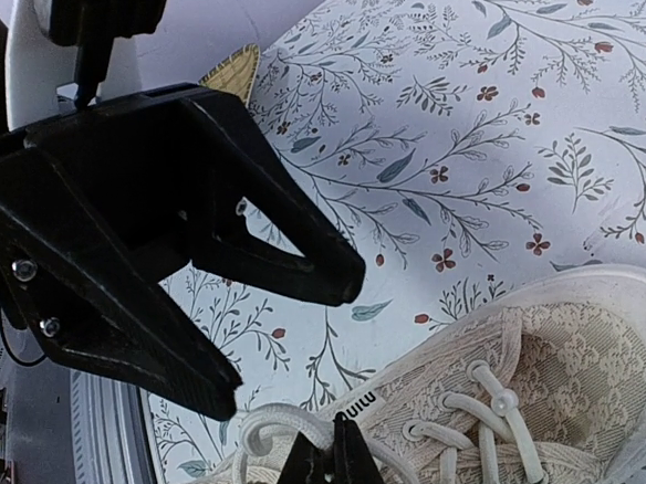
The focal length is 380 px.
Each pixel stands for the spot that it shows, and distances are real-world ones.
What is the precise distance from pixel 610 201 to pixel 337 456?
18.8 centimetres

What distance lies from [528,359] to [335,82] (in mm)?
321

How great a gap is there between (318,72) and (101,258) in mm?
383

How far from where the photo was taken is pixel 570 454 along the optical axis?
0.296ft

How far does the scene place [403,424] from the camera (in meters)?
0.121

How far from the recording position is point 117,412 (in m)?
0.313

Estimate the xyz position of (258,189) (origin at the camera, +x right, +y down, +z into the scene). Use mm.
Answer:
(-18, -15, 106)

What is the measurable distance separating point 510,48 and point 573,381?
25.9 centimetres

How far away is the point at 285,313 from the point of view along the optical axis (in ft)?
0.837

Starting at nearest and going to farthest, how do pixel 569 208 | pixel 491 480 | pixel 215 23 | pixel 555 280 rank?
pixel 491 480
pixel 555 280
pixel 569 208
pixel 215 23

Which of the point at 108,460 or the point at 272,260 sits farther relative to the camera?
the point at 108,460

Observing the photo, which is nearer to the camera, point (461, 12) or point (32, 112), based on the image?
point (32, 112)

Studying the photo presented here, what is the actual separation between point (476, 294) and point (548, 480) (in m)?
0.109

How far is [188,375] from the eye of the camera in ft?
0.210

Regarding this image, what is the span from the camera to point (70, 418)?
0.363 metres

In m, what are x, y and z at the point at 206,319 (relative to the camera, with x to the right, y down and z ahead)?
(-0.097, 0.065, 0.300)

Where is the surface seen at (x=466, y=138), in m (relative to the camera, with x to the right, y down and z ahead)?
(0.097, -0.070, 0.238)

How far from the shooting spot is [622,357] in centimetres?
9.7

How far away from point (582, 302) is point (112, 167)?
6.47 inches

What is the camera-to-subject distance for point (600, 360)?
104 mm

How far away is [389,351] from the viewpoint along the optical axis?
0.200m

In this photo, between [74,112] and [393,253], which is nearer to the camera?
[74,112]

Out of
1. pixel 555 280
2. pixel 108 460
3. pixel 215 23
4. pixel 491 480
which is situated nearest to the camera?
pixel 491 480
